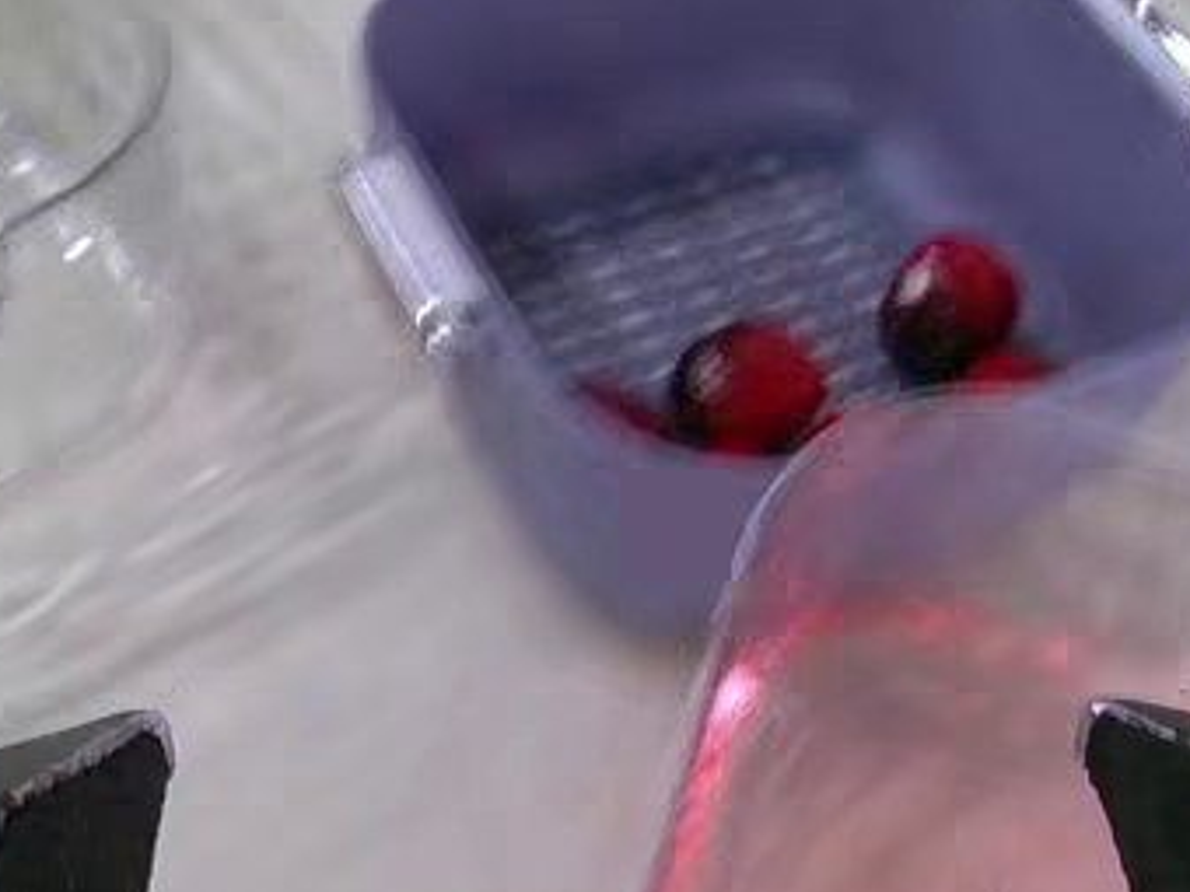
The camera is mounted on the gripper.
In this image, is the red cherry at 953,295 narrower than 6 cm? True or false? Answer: True.
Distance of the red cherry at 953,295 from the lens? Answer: Roughly 28.9 cm from the viewpoint.
